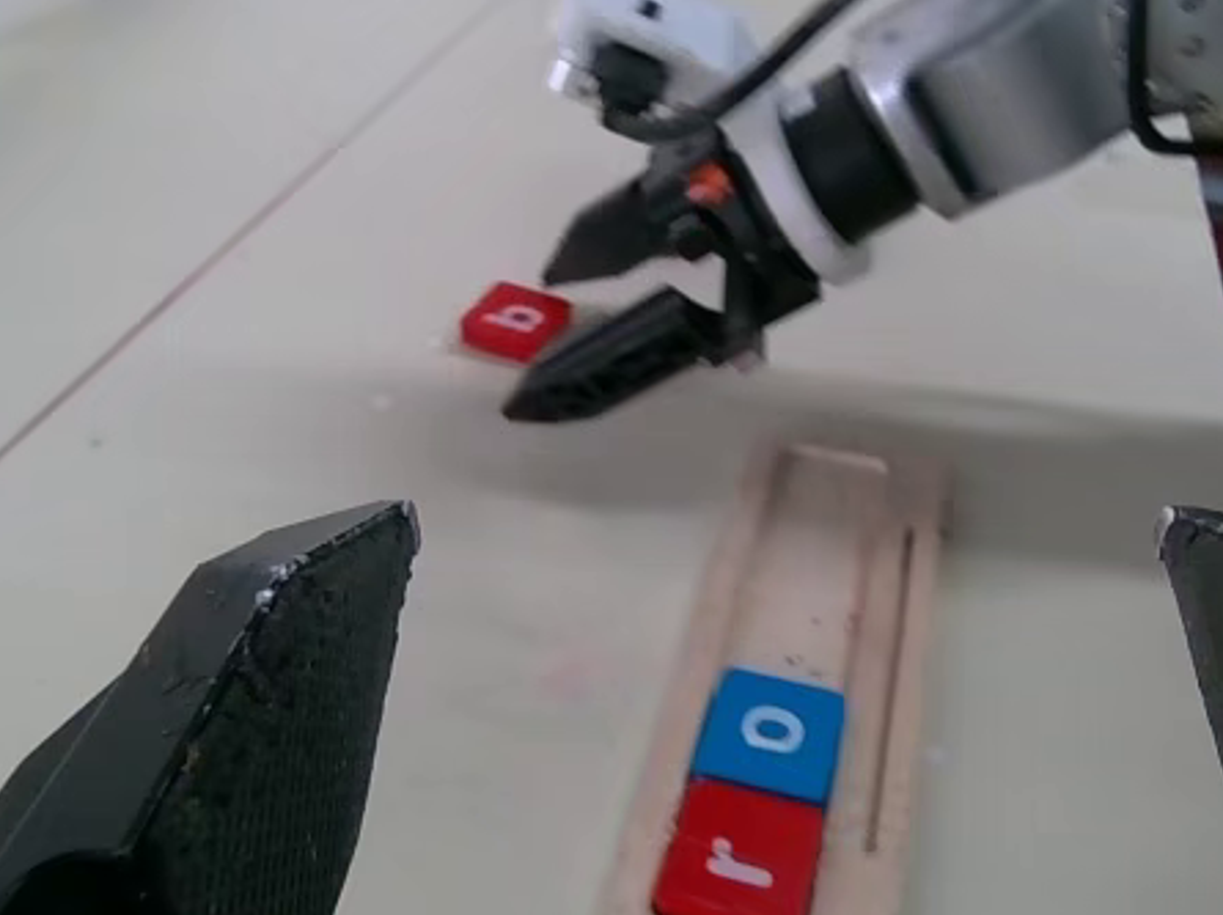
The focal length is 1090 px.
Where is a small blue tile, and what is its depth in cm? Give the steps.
Location: (773, 732)
Endpoints: (703, 719), (839, 751)
Size in the image = sqrt((839 - 703)^2 + (751 - 719)^2) = 140 px
Physical size ≈ 3.2 cm
Distance = focal length * physical size / size in the image = 1090 * 3.2 / 140 = 24.9 cm
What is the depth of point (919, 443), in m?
0.337
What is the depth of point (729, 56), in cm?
31.1
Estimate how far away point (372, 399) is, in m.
0.335
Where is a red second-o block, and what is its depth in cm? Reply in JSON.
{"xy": [515, 320], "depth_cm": 36.7}
